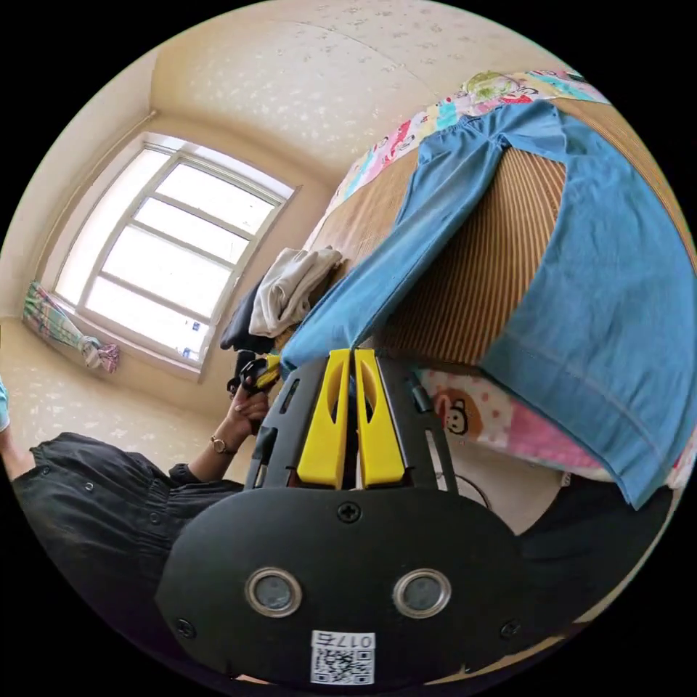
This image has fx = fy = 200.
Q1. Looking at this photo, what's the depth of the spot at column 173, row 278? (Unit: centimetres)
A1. The depth is 122.7 cm.

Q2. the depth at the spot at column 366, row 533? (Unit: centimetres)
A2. Somewhere near 3.9 cm.

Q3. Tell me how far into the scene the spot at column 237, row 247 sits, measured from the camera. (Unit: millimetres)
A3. 1441 mm, roughly.

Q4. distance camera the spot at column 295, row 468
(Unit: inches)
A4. Looks like 2.4 in.

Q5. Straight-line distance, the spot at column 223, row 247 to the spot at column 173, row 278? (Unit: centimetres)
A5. Around 48.8 cm.

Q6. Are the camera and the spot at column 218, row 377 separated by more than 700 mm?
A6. yes

